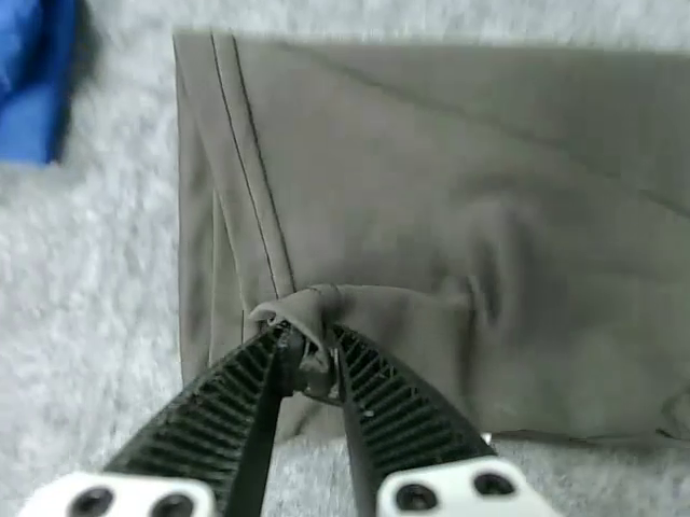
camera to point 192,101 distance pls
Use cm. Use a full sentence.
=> The distance from the camera to point 192,101 comes out to 17.2 cm.
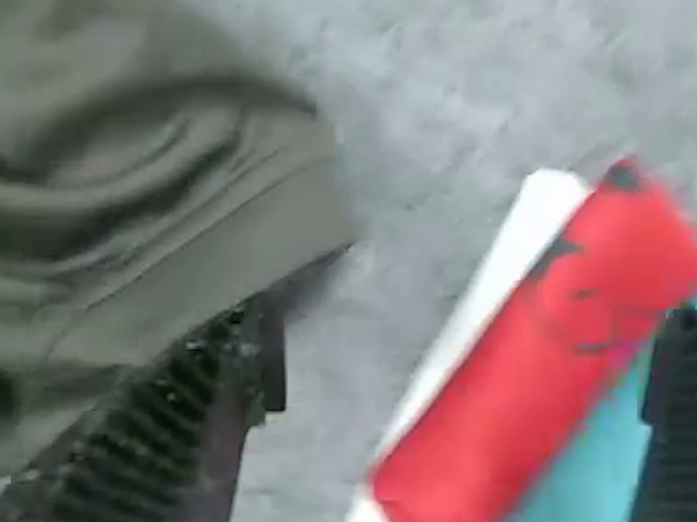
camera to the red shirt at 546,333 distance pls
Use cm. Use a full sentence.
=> The distance from the camera to the red shirt at 546,333 comes out to 20.1 cm.
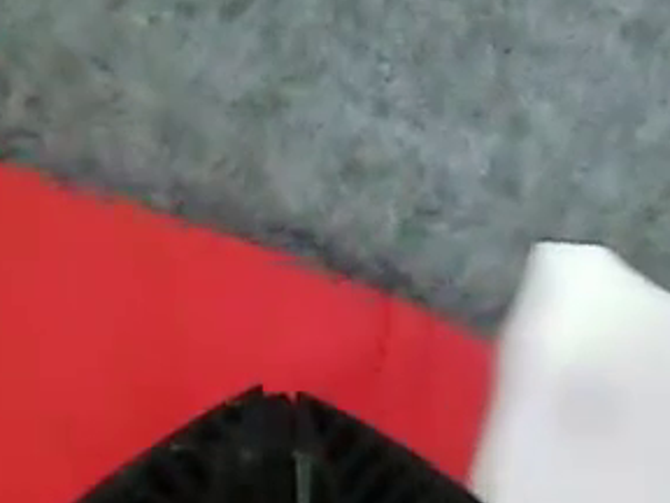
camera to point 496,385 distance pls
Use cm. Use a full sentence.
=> The distance from the camera to point 496,385 comes out to 15.4 cm.
